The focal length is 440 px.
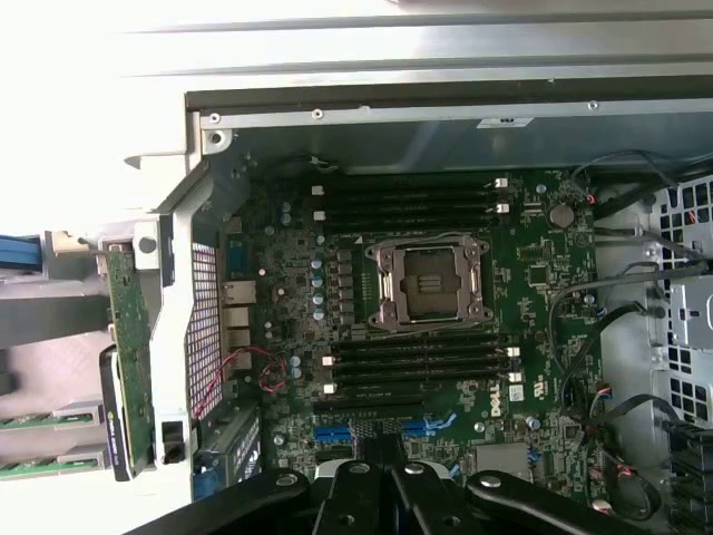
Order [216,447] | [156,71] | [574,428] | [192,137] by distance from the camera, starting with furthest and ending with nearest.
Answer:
1. [574,428]
2. [156,71]
3. [216,447]
4. [192,137]

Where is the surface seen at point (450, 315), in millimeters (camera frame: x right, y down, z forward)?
(78, 35, 360)

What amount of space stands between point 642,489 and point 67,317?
0.474 m

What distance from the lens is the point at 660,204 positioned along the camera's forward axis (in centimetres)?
37.7

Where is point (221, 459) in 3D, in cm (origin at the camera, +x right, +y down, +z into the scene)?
(-7.6, 10.6, 24.8)

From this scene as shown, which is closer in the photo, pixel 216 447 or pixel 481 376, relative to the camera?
pixel 216 447

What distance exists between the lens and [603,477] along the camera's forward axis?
1.187 ft

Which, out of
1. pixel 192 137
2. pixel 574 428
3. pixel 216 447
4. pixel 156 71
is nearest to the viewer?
pixel 192 137

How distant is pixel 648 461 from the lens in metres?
0.381

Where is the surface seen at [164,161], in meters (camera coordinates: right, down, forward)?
(-0.093, -0.054, 0.212)

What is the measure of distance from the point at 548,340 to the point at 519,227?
0.316 feet

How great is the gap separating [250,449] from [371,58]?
307 millimetres

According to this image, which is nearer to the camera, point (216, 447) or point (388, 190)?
point (216, 447)

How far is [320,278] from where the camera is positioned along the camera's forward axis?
1.164ft

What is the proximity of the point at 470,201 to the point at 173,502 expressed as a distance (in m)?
0.292

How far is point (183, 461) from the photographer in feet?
0.680

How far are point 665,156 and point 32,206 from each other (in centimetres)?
52.3

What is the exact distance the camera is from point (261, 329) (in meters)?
0.356

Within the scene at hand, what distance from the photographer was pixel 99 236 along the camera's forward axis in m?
0.268

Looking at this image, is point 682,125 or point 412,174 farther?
point 412,174

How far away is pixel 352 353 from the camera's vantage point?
1.166 feet

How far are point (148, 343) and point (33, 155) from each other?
199 mm

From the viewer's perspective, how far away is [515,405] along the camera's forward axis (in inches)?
14.29
